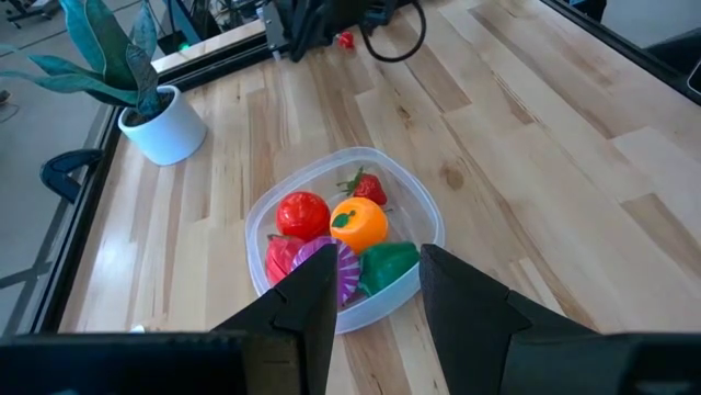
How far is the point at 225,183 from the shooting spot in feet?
1.539

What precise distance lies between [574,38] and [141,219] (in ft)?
2.031

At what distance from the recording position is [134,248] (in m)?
0.441

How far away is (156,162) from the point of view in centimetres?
53.1

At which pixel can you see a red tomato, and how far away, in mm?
(301,212), 331 mm

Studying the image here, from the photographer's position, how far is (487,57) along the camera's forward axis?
1.589ft

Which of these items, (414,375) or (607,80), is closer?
(414,375)

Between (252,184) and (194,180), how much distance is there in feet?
0.329

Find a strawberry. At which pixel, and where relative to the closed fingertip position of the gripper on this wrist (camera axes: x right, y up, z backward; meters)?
(367, 188), offset (0.004, 0.032, -0.241)

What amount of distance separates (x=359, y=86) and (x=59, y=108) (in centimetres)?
374.4

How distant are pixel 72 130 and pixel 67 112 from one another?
1.261 ft

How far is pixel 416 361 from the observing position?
0.277 m

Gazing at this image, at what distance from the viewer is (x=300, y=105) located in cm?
53.2

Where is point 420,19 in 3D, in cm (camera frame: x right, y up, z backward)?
(11.2, 30.6, -59.4)

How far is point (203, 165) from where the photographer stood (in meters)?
0.508

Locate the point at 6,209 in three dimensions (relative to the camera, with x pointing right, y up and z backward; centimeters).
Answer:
(-232.4, -5.2, -235.1)

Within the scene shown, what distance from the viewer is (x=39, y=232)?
209.3 cm

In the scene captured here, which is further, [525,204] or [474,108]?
[474,108]

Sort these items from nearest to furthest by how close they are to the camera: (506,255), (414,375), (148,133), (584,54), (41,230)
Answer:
(414,375), (506,255), (584,54), (148,133), (41,230)
